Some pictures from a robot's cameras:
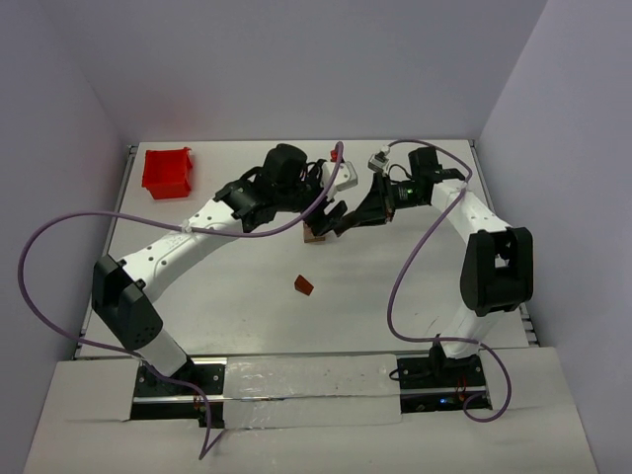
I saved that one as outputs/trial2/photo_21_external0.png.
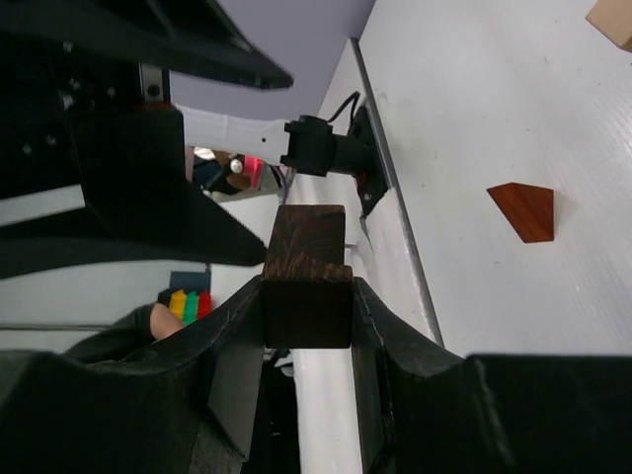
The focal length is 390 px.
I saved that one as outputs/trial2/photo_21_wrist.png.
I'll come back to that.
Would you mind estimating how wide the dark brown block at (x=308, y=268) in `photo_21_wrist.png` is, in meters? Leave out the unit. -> 0.029
